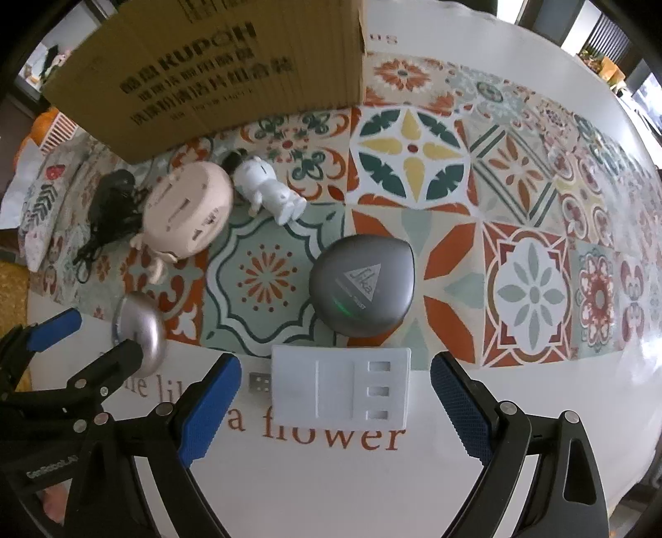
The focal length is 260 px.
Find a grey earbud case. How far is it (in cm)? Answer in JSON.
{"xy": [362, 286], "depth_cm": 12.3}
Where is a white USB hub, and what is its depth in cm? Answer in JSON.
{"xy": [341, 389], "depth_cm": 12.8}
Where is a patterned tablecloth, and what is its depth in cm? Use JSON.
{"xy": [517, 257], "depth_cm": 14.4}
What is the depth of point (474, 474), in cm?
12.7
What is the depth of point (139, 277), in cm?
16.6
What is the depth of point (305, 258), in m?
0.155
